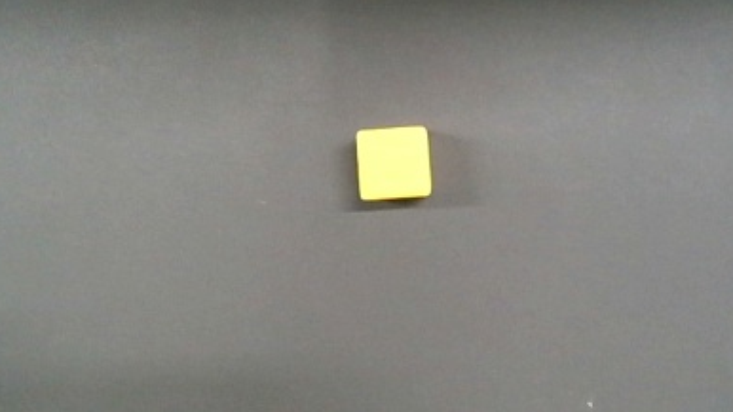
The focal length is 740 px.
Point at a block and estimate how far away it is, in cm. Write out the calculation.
Location: (392, 154)
Opposite edges: (357, 166), (429, 161)
Size in the image = sqrt((429 - 357)**2 + (166 - 161)**2) = 72 px
Physical size ~ 5.1 cm
Depth = focal length * physical size / size in the image = 740 * 5.1 / 72 = 52.4 cm
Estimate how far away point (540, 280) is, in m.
0.56
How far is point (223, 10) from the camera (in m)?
0.57
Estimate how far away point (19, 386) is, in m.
0.59
